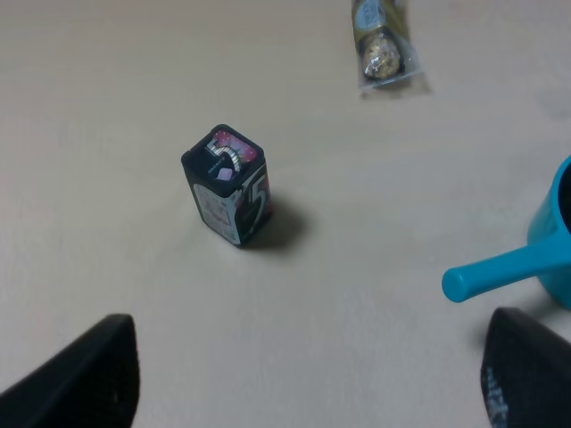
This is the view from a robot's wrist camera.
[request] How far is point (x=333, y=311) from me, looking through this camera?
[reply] It's roughly 0.366 metres from the lens.
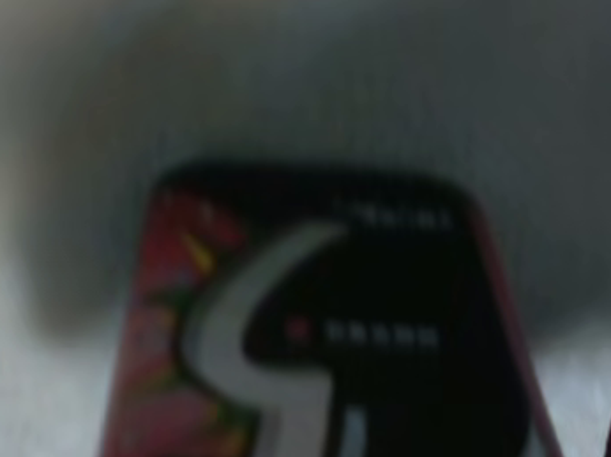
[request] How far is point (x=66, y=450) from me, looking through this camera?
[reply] It's roughly 0.161 metres from the lens.
